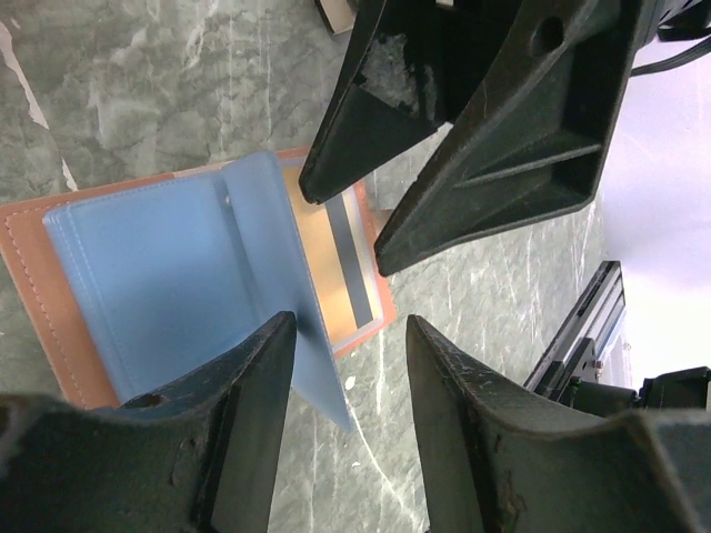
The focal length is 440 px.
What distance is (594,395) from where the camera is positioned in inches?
17.31

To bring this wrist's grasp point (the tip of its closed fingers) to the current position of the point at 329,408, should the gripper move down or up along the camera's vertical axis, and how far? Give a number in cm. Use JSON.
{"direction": "down", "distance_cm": 3.5}

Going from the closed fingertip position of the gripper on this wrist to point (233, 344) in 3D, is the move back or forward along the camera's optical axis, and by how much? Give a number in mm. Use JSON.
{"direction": "forward", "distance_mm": 27}

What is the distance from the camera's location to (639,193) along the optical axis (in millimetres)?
599

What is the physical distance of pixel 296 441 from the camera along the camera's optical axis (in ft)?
0.69

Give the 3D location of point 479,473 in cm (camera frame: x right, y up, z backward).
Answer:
(1.8, -3.0, -6.3)

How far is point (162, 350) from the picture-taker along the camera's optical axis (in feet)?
0.51

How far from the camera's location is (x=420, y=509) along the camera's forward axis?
0.938 ft

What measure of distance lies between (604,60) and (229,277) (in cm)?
14.7

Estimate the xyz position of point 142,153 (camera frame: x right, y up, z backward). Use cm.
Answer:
(-7.8, 4.2, -15.8)

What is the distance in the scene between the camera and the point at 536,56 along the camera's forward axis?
113 mm

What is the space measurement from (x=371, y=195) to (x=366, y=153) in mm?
65

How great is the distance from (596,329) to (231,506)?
608 mm

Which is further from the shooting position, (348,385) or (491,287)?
(491,287)

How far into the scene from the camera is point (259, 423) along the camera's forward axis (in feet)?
0.30

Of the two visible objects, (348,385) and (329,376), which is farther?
(348,385)

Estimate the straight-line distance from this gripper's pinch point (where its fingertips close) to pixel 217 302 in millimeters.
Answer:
60

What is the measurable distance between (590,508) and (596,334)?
614mm

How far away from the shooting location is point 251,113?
7.53 inches

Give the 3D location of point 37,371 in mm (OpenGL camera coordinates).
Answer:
(-100, -32, -135)

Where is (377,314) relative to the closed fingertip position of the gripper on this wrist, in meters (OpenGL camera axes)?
(0.011, -0.005, -0.083)

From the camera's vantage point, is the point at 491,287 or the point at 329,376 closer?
the point at 329,376

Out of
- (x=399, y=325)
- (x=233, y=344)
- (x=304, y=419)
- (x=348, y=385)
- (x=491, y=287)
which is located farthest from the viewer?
(x=491, y=287)

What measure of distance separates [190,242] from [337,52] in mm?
134

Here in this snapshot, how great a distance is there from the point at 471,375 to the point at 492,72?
8.3cm

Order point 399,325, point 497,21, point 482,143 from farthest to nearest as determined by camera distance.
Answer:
point 399,325 → point 497,21 → point 482,143

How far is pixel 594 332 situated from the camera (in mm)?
568
